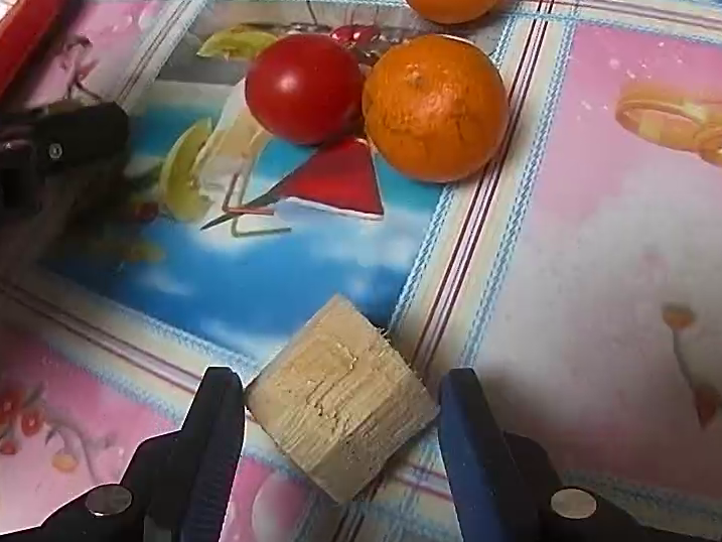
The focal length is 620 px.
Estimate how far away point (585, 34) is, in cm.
16.9
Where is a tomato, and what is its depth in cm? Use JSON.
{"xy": [304, 88], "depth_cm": 15.9}
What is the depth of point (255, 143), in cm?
18.5
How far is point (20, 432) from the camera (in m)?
0.157
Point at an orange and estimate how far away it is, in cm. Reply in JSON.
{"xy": [435, 108], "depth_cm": 13.6}
